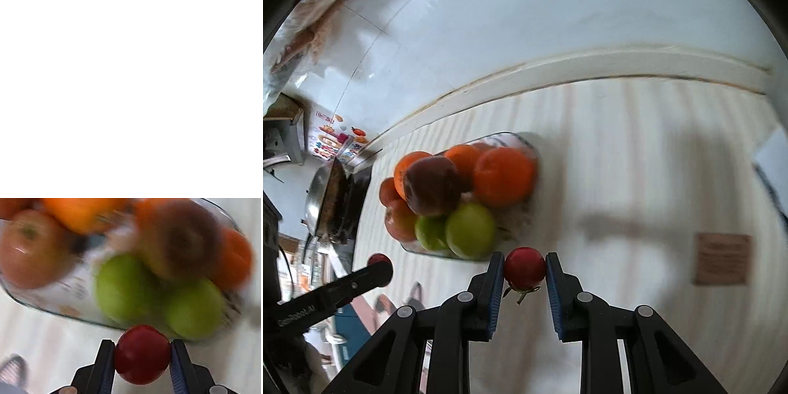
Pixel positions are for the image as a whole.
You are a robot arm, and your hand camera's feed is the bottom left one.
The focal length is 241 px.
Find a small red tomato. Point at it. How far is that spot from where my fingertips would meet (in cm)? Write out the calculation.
Where the fingertips would meet: at (140, 345), depth ≈ 13.1 cm
Small red tomato: at (141, 357), depth ≈ 10.8 cm
Forward = object depth − fingertip depth = 10.8 − 13.1 = -2.3 cm
Right of the fingertips ≈ 0.1 cm
Down from the fingertips ≈ 0.0 cm
Straight-line distance = √(forward² + right² + down²) = √((-2.3)² + 0.1² + 0.0²) = 2.3 cm
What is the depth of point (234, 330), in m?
0.256
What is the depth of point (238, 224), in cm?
28.7
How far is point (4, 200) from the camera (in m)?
0.164
